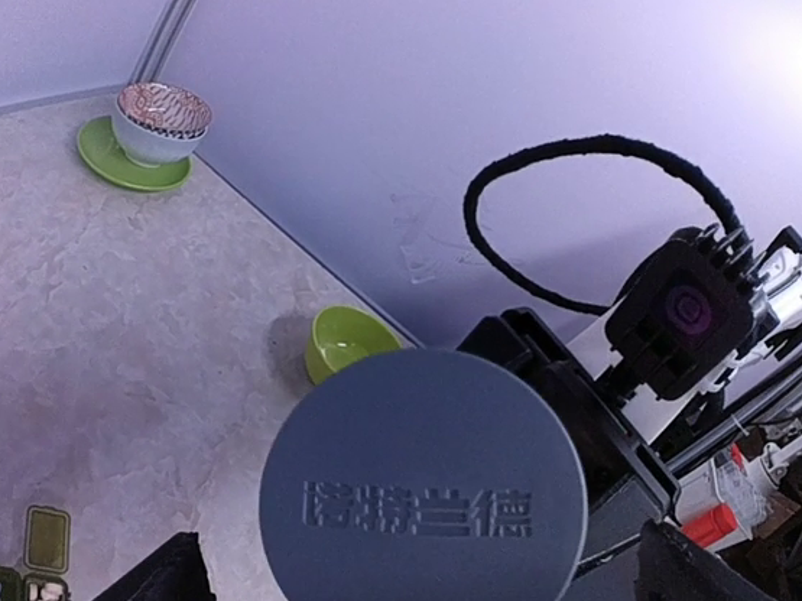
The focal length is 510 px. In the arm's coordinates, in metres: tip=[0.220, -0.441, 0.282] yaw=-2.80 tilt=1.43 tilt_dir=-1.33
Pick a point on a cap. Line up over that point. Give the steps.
Cap: at (422, 504)
Where the gripper would land: (422, 562)
Offset right in the picture ≈ -0.019 m
Offset up in the picture ≈ -0.006 m (measured parallel to the ground, though from here the point appears above the landing spot)
Picture right, in the arm's axes = (cos(yaw), sin(yaw)) = (cos(-2.80), sin(-2.80)) = (-0.942, -0.335)
Picture up, in the arm's axes = (-sin(yaw), cos(yaw)) = (0.335, -0.942)
Move = offset right × picture right + offset up × picture up = -0.019 × (-0.942, -0.335) + (-0.006) × (0.335, -0.942) = (0.016, 0.012) m
New position = tip + move = (0.220, -0.441) + (0.016, 0.012) = (0.236, -0.429) m
Length of the move = √(0.016² + 0.012²) = 0.02000 m
Lined up before moving (within 0.02 m)? 0.02000 ≥ 0.02, so no
